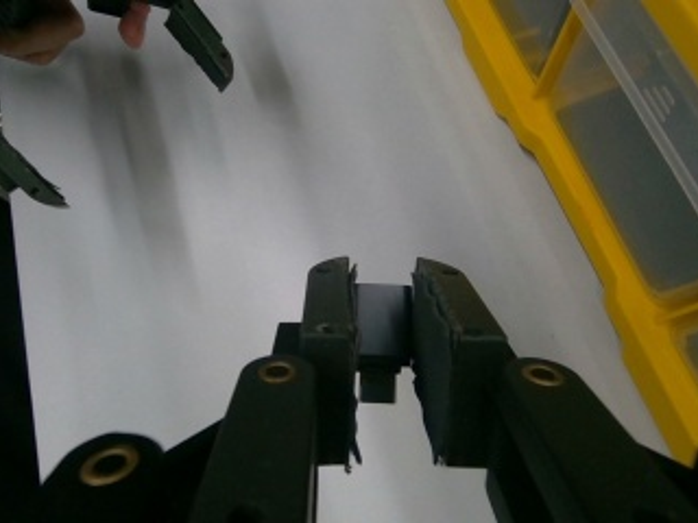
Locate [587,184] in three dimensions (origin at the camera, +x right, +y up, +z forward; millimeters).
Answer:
(114, 37, 229)

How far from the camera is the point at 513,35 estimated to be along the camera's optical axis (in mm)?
254

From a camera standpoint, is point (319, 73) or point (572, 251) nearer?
point (572, 251)

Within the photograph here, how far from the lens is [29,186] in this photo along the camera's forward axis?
0.193 meters

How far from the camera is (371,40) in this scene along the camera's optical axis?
0.965ft

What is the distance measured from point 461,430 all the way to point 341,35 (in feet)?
0.917

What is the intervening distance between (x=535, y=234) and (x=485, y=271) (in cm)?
3.4

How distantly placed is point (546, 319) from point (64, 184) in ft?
0.915

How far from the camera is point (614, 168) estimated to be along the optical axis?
0.681 feet

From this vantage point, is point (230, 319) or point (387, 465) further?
point (230, 319)

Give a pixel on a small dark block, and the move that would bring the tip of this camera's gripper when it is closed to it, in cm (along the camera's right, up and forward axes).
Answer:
(380,327), offset (0.1, -0.6, -2.1)

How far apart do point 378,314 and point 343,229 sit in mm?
165

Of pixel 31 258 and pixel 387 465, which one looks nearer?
pixel 387 465

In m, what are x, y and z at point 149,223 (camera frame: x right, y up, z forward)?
(-0.113, 0.022, 0.265)

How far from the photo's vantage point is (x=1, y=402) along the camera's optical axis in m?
0.292

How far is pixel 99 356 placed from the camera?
0.243 m

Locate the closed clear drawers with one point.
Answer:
[679,140]

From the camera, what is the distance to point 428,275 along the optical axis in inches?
3.70

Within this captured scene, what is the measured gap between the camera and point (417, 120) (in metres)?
0.275
